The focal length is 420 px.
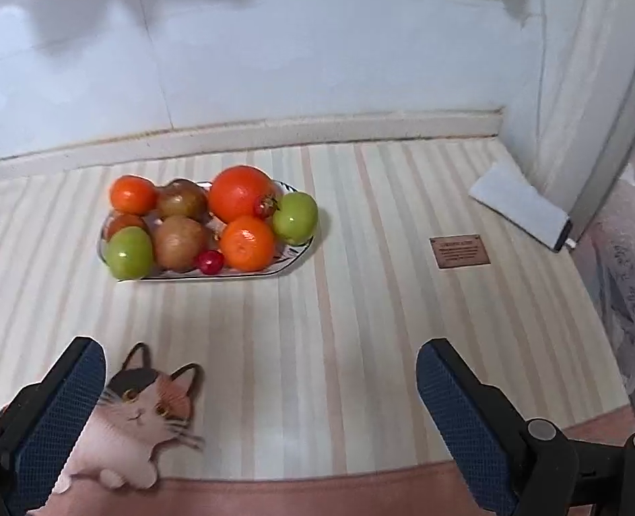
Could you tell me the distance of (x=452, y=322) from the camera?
0.462 metres

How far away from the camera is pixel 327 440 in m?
0.381

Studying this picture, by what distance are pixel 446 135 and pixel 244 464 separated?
1.903 ft

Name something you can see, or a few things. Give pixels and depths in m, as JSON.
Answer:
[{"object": "folded white cloth", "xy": [518, 195], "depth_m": 0.573}, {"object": "small brown plaque", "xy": [459, 252], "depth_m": 0.522}]

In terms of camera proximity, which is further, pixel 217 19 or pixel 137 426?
pixel 217 19

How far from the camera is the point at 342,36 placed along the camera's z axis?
0.518 m

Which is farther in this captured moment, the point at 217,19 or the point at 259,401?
the point at 217,19

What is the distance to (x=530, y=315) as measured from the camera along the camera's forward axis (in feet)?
1.526

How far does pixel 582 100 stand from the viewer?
18.71 inches

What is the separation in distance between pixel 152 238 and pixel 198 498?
0.958ft

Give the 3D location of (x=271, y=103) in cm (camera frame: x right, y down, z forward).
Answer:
(-6.5, -23.2, 59.5)

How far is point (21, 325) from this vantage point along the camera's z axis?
0.434 metres

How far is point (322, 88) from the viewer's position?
1.918ft

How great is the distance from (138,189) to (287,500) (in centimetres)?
40.0

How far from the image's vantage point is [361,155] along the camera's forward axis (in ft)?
2.077

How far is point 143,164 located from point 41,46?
257mm

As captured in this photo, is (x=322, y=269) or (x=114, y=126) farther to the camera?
(x=114, y=126)

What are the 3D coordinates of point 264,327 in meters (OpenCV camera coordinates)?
(-0.057, 0.077, 0.454)
